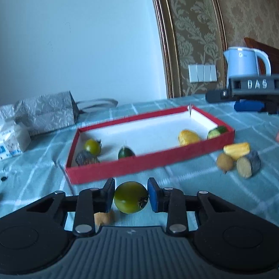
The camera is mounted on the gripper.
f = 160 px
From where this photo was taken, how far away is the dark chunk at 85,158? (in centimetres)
Somewhere near 25.0cm.
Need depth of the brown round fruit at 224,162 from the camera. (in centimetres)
22.2cm from the camera.
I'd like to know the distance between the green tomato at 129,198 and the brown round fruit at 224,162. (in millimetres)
The distance is about 173mm.
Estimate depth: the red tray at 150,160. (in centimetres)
About 24.8cm.
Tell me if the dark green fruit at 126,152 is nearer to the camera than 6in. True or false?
False
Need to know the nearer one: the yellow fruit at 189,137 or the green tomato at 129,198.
The nearer one is the green tomato.
